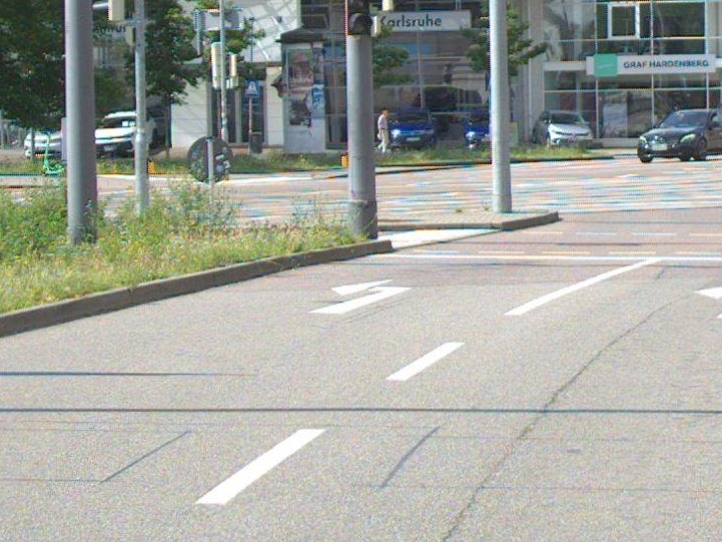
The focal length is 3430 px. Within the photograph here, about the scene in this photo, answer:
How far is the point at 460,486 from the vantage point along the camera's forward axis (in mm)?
13610

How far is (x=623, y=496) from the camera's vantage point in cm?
1333

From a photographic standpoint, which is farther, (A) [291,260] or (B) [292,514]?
(A) [291,260]

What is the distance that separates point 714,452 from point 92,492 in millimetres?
3015

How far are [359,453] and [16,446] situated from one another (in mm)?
1517

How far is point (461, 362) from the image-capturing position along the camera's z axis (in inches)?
774

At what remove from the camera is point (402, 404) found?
17.2 metres

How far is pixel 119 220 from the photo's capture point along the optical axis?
3279 centimetres

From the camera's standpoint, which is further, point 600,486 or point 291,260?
point 291,260

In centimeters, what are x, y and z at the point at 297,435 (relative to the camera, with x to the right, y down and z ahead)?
(-29, 75, 1569)

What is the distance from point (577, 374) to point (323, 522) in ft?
22.4

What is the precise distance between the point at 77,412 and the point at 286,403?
44.6 inches

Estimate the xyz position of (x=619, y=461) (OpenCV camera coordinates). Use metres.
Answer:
(1.10, 0.80, 14.60)

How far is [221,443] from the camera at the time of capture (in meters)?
15.3

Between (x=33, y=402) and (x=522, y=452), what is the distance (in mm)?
3217

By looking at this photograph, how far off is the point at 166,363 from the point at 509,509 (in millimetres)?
6692

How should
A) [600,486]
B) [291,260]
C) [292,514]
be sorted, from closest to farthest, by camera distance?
[292,514]
[600,486]
[291,260]

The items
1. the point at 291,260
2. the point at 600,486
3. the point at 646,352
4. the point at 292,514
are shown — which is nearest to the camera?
the point at 292,514

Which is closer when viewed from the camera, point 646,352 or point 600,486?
point 600,486

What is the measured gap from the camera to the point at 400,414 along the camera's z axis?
16.7m

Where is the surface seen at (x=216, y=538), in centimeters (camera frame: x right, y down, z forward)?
(-51, 93, 1212)

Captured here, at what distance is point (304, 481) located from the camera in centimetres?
1388

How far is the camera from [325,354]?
20.4 m
